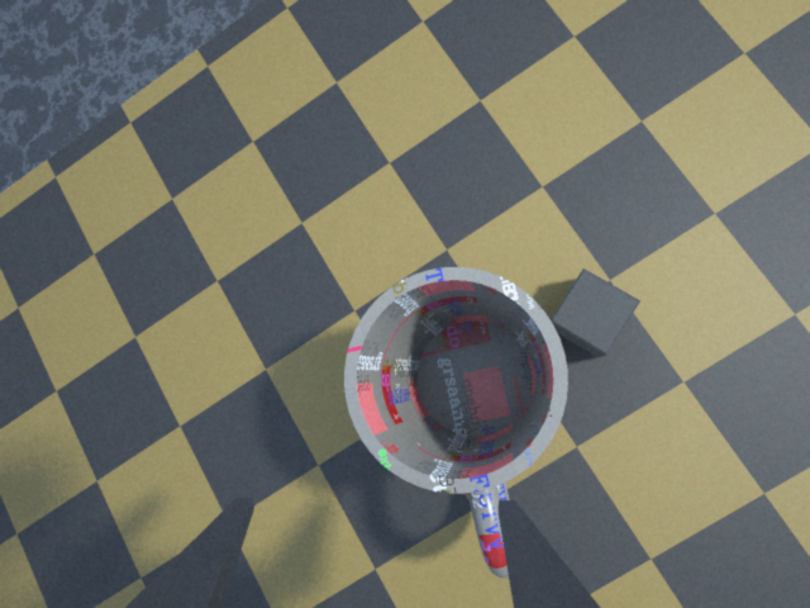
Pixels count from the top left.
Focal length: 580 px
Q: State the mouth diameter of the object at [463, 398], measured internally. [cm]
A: 6.4 cm
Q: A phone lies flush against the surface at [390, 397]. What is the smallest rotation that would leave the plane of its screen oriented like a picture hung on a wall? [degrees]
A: 3 deg
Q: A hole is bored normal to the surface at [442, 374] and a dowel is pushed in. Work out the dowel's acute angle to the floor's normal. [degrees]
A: 0 deg
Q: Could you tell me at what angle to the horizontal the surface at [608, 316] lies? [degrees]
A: 0 deg
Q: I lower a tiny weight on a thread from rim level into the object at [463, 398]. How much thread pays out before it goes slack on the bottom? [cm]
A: 9.1 cm
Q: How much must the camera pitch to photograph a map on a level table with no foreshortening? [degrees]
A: 13 deg
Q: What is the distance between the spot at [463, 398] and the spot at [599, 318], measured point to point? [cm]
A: 7.3 cm
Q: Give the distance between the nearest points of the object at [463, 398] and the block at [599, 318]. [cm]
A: 0.9 cm
